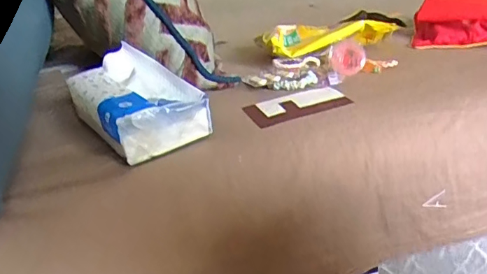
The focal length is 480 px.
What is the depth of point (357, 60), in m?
0.604
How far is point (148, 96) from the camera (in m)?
0.447
